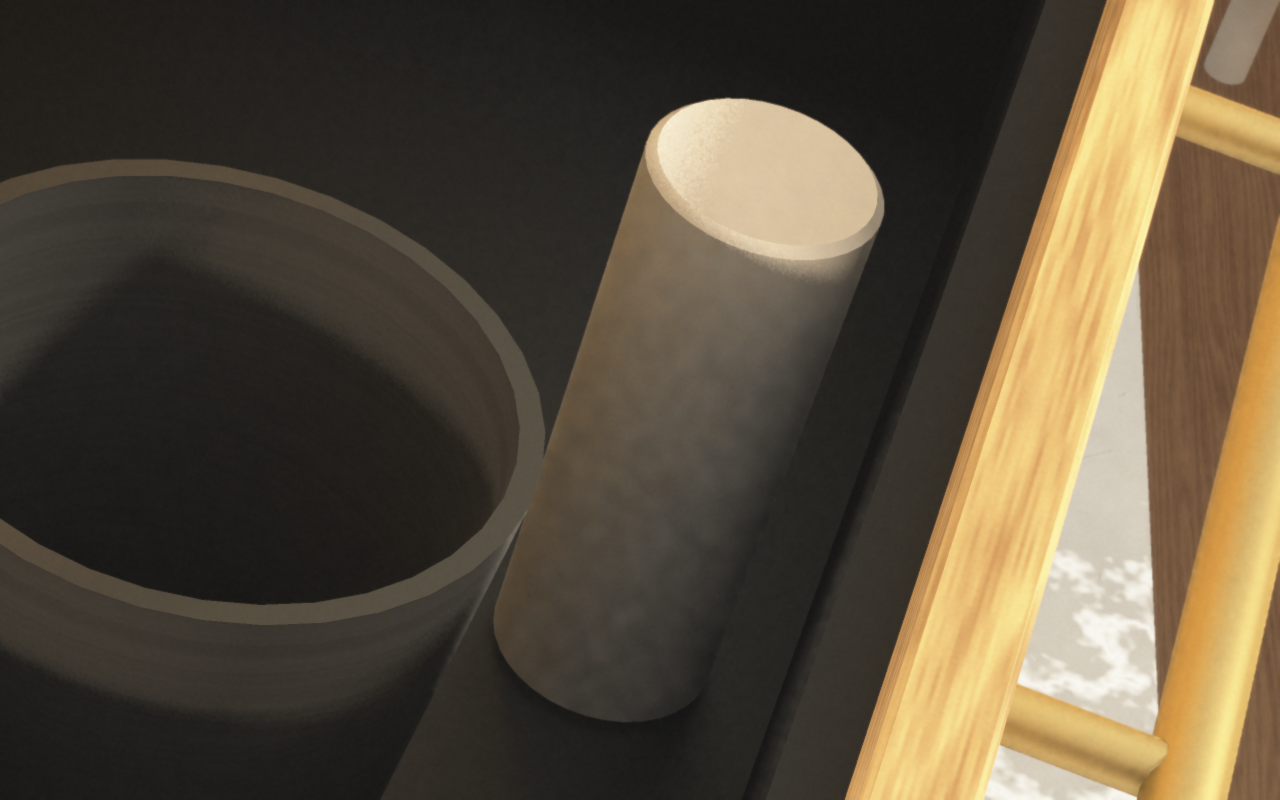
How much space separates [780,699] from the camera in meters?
0.57

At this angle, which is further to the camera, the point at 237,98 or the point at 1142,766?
the point at 237,98

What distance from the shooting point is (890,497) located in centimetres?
47.9

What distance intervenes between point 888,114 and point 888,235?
0.111 ft

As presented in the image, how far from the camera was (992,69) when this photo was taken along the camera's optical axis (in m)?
0.72

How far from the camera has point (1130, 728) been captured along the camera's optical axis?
0.51 meters

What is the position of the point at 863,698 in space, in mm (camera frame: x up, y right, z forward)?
(-33, 25, 453)

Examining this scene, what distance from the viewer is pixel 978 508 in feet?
1.46

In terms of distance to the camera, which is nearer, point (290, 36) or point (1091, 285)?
point (1091, 285)

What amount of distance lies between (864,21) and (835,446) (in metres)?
0.12

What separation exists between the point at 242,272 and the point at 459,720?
0.330 ft

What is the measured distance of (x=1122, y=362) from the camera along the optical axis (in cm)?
112.4

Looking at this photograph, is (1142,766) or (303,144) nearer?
(1142,766)

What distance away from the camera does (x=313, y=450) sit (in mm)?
504

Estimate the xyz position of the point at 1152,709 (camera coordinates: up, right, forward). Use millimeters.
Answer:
(-77, 128, 1022)

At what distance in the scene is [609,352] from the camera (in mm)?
543

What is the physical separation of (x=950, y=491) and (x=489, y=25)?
247 millimetres

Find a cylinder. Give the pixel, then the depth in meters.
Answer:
(685, 405), 0.539 meters
